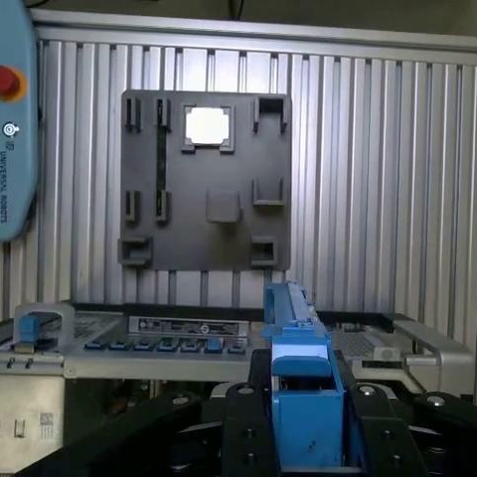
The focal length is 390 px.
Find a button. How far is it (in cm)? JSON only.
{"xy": [2, 79], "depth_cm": 41.0}
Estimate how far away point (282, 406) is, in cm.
10.8
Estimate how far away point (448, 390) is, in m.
0.330
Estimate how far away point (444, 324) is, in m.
0.499
